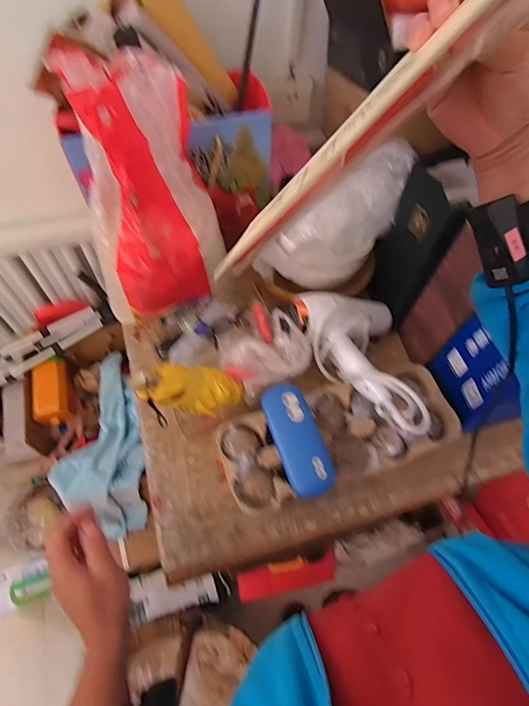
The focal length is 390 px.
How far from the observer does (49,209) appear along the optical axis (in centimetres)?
87.8

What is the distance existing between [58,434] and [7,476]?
27.7 cm

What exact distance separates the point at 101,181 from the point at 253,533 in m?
0.54

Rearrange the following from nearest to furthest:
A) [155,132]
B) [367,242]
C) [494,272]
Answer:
[494,272]
[155,132]
[367,242]

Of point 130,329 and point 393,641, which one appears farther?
point 130,329

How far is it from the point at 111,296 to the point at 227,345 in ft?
0.83

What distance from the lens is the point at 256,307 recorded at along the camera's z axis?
2.116 ft

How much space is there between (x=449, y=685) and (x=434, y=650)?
0.02 m

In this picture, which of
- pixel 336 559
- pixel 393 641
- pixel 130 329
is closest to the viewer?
pixel 393 641

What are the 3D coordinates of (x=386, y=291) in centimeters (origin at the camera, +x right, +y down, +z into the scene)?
(23.3, -11.7, 74.8)

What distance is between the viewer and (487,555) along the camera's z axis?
28.7 centimetres

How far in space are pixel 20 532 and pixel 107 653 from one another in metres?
0.96

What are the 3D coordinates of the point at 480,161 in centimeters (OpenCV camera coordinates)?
(18.6, -16.5, 33.8)

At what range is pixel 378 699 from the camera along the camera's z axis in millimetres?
232

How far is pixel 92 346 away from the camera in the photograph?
3.548 feet

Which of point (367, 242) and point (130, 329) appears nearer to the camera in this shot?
point (367, 242)

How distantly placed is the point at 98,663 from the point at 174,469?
26.2cm

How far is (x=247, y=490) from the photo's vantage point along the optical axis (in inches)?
21.51

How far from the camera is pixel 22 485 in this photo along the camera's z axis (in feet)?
3.87

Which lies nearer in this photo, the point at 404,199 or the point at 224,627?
the point at 404,199

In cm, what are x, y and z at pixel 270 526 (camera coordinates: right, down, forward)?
(0.9, 25.6, 57.8)

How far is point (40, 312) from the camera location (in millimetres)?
1055

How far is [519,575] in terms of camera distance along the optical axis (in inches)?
10.06
